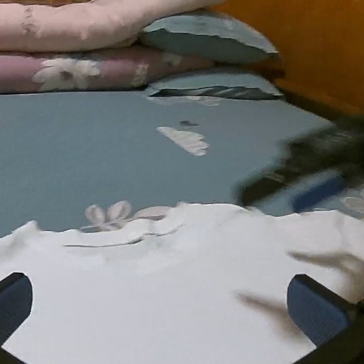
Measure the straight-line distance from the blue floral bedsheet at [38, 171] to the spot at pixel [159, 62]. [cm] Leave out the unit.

62.2

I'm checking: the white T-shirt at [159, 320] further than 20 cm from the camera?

Yes.

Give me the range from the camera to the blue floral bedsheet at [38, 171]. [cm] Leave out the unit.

48.9

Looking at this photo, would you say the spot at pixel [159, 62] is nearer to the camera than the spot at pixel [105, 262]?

No.

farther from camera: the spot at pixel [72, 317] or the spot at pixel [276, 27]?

spot at pixel [276, 27]

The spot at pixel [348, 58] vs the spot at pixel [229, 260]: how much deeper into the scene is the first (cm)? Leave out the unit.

59.3

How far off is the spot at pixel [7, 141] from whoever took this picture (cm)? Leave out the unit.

56.5

